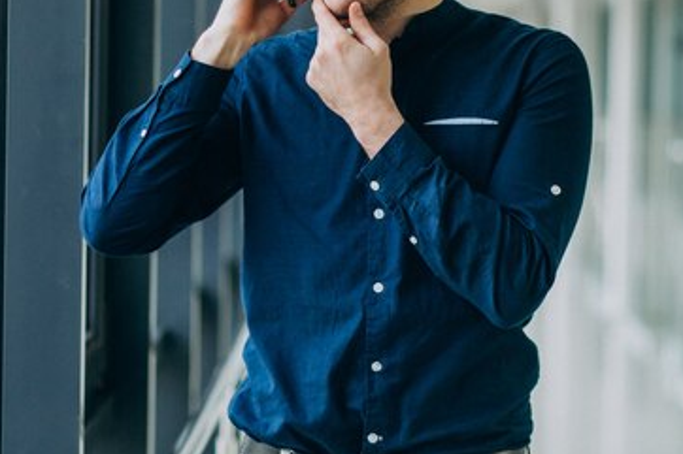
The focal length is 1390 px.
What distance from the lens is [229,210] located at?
19.0 feet

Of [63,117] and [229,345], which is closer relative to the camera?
[63,117]

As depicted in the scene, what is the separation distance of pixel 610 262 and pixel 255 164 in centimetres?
980

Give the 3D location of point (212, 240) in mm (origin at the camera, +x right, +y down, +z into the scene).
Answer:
(-467, 48, 5010)

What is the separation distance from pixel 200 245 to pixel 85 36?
2637 millimetres

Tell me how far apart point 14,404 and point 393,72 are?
97 cm

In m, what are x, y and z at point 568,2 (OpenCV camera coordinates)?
(2.41, -2.38, 14.68)

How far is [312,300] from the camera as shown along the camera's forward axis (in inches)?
76.7

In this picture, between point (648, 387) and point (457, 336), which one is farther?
point (648, 387)

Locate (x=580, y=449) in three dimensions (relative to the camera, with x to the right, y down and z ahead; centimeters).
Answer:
(122, 114, 719)

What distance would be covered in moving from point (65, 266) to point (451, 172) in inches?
35.1

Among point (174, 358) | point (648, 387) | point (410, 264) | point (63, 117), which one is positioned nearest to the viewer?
point (410, 264)

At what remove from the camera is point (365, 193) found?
6.32ft

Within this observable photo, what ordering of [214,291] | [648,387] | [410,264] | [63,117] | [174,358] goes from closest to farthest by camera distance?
[410,264] → [63,117] → [174,358] → [214,291] → [648,387]

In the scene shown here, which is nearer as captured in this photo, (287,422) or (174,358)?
(287,422)

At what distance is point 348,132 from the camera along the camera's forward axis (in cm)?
196

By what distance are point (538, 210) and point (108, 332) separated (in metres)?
1.59

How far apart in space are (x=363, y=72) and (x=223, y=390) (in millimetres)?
2413

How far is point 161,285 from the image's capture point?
162 inches

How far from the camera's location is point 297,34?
6.84 ft

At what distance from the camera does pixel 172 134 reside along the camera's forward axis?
193 centimetres

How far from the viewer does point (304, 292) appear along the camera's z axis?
6.40 ft

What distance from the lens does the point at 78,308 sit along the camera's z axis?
2452 millimetres
